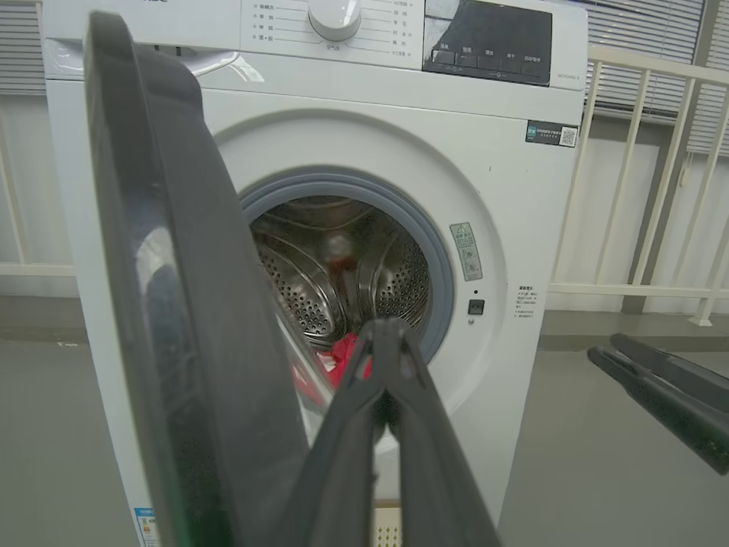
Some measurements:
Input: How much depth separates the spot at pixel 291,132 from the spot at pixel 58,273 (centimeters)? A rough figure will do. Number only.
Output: 84
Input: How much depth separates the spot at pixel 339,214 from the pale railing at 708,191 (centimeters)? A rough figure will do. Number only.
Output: 52
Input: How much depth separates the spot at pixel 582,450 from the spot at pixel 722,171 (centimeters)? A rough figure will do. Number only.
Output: 42
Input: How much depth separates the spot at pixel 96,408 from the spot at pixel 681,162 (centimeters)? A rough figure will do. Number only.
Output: 32
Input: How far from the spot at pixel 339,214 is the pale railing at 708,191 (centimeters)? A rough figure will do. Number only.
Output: 148
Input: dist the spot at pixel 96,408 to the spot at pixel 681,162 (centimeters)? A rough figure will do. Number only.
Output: 201
